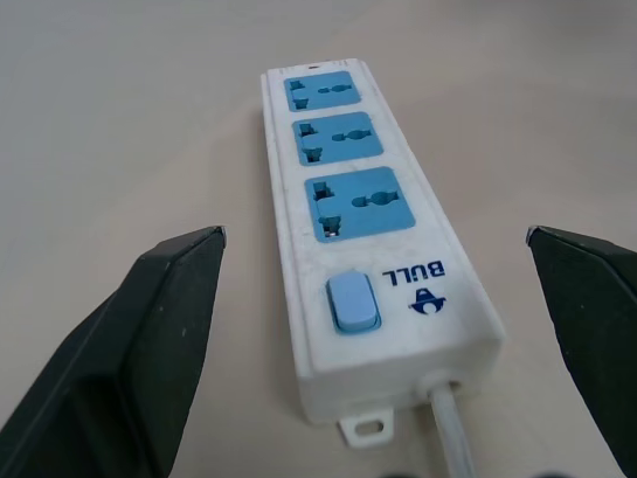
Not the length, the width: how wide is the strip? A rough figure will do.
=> Around 0.05 m.
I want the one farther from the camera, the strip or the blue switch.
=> The strip.
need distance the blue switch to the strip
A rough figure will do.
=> Around 0.03 m.
